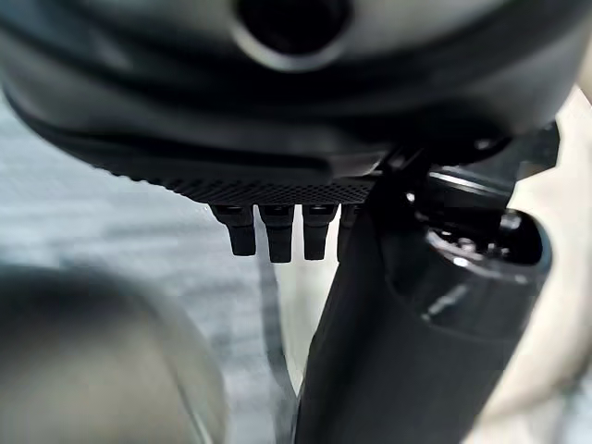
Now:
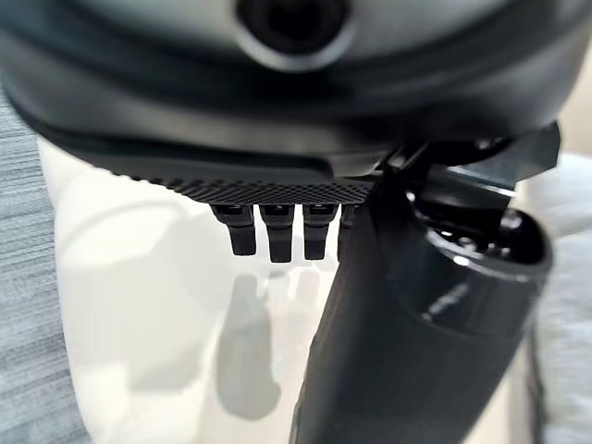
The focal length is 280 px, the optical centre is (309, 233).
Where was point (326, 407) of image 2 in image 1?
on the gripper
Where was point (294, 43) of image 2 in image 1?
on the gripper
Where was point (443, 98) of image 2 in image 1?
on the gripper
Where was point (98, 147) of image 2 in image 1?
on the gripper
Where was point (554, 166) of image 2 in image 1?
on the gripper
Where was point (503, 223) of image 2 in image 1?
on the gripper
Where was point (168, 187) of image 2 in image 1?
on the gripper
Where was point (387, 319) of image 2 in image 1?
on the gripper
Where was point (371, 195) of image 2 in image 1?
on the gripper
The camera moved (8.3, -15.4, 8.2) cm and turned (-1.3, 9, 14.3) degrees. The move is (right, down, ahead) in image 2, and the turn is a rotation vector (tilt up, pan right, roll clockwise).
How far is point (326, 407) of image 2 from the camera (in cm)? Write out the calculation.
Match in image 1: it moves with the camera, so can't triangulate
Depth by eye ≈ 9.5 cm
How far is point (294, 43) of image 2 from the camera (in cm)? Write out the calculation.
Match in image 1: it moves with the camera, so can't triangulate
Depth by eye ≈ 4.7 cm
